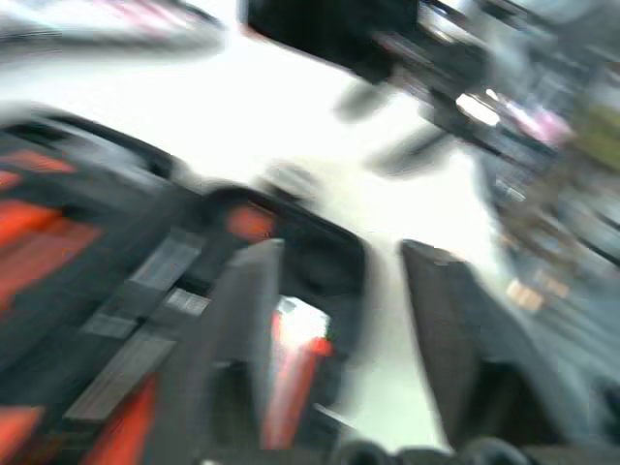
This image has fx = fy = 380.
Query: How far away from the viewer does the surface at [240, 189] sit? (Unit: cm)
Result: Depth: 25.2 cm.
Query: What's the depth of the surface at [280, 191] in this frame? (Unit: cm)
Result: That's 28.1 cm.
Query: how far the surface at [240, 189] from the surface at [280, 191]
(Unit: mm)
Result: Approximately 38 mm.
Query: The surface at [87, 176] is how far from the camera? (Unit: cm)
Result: The camera is 21.3 cm from the surface at [87, 176].
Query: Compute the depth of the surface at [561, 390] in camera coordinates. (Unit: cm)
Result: 6.8 cm.
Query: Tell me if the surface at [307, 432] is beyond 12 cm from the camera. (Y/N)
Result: Y
